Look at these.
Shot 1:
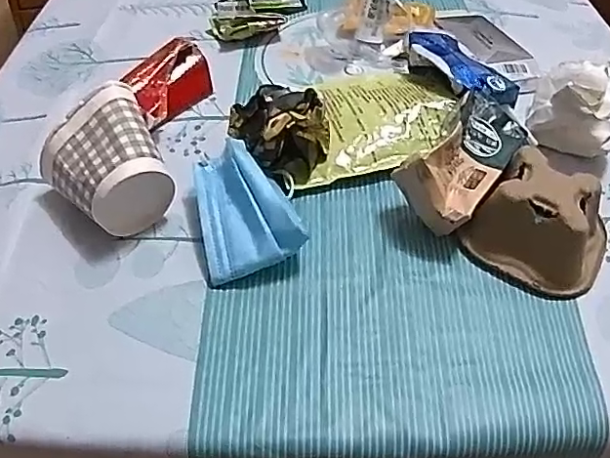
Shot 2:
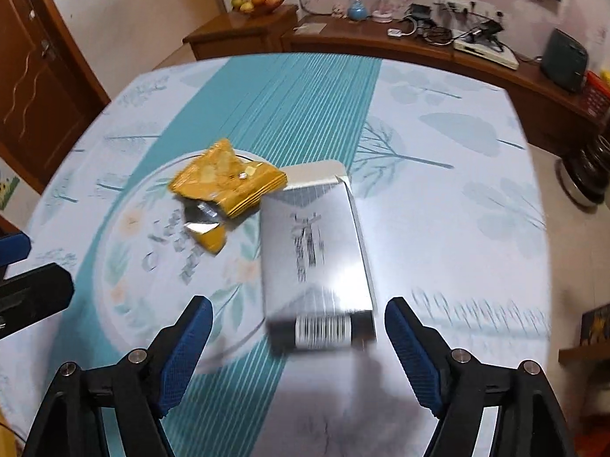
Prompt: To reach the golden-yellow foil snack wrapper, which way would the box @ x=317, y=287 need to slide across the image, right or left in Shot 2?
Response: left

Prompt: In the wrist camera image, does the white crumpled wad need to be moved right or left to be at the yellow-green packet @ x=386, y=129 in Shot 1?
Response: left

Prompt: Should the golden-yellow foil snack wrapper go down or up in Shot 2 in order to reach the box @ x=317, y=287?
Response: down

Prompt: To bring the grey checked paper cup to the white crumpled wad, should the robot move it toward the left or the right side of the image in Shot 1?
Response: right

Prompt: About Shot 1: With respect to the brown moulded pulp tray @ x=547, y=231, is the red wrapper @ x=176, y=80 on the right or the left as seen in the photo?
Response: left

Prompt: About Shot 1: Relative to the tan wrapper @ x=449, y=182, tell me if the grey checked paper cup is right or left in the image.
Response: left

